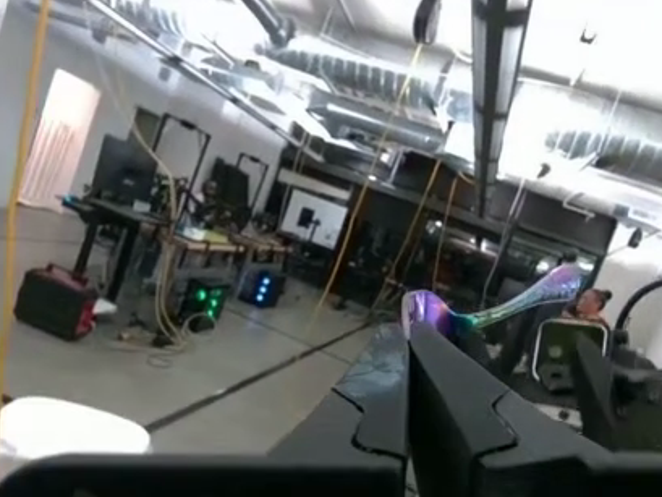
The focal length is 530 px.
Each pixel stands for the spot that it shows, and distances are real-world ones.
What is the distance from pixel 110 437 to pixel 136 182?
10.869 ft

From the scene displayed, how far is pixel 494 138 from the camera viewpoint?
12.236 ft

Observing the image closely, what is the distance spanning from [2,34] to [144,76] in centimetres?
159.7

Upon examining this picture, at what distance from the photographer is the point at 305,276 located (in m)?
6.36

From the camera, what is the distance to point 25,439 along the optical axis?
4.905ft

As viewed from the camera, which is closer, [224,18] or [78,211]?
[78,211]

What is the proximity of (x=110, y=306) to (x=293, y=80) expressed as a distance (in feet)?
9.58

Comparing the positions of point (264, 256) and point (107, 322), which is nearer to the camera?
point (107, 322)

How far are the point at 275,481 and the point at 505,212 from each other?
5.72 metres

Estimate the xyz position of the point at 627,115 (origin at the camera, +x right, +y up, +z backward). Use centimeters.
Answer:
(221.0, 99.0, -385.1)

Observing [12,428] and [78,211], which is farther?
[78,211]

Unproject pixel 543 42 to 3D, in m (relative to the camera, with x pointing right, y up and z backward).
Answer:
(1.476, 1.429, -3.628)

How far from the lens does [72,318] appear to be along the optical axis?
3746 mm

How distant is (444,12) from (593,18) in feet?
3.61

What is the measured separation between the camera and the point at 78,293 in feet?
12.29

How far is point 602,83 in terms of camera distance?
3816mm

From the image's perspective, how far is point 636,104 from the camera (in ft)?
12.67

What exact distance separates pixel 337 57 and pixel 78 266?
280.4cm

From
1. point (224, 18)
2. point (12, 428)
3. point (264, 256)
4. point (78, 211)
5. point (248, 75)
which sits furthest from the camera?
point (264, 256)

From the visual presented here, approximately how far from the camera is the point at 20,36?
5996mm

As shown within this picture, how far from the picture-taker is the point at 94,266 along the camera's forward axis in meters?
4.68

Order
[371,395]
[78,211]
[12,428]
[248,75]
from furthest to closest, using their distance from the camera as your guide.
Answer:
[248,75], [78,211], [12,428], [371,395]

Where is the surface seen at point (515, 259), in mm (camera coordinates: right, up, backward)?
(1879, -117, -5282)
